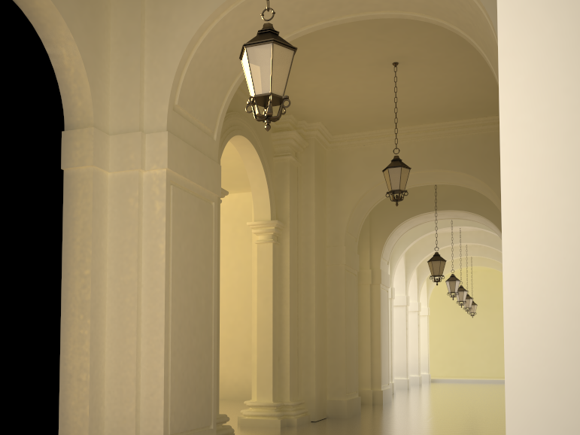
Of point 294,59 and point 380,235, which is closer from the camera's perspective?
point 294,59

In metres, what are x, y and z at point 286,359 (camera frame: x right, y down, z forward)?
(-0.07, 2.97, 13.63)

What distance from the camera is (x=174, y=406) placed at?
23.8 ft

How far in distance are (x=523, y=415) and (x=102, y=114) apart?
22.2 feet

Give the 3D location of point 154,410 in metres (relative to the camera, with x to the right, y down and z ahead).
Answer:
(-1.50, 2.13, 7.05)

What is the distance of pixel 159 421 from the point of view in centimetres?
700

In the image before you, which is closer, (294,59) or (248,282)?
(294,59)

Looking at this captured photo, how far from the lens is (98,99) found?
7.66 m

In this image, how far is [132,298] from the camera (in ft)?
23.9

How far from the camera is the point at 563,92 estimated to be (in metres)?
1.95

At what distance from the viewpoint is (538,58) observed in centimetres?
199

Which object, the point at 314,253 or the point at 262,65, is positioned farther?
the point at 314,253

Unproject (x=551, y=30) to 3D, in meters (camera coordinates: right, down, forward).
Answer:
(0.74, -0.52, 2.00)

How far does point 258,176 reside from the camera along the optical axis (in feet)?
45.2

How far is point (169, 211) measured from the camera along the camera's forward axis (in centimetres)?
756

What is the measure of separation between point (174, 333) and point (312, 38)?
595 centimetres

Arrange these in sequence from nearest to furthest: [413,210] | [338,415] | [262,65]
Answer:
[262,65]
[338,415]
[413,210]

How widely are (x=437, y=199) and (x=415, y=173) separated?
4299 millimetres

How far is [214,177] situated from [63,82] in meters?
2.18

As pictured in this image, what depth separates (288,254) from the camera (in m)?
14.1

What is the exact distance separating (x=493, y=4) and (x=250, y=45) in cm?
265

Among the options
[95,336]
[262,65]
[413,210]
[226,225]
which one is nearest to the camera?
[262,65]

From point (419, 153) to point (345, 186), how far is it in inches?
70.9
